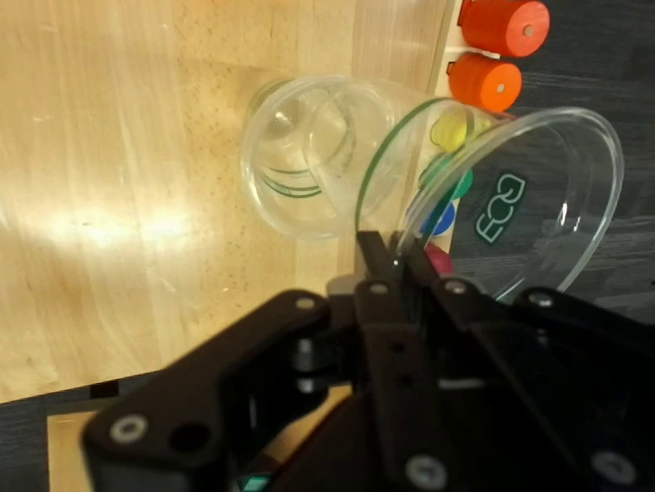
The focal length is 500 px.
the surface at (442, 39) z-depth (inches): 15.6
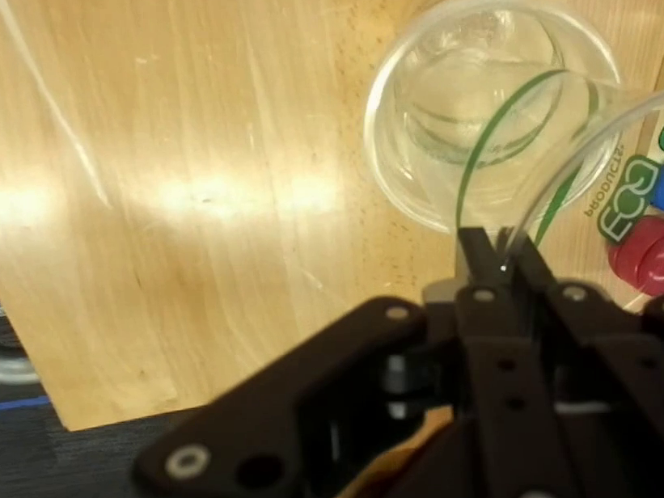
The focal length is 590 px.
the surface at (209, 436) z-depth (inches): 3.5
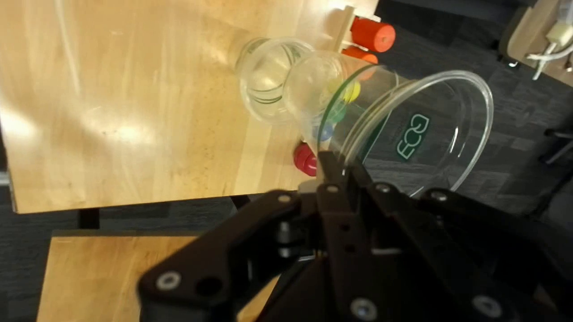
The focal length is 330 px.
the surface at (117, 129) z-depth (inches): 16.4
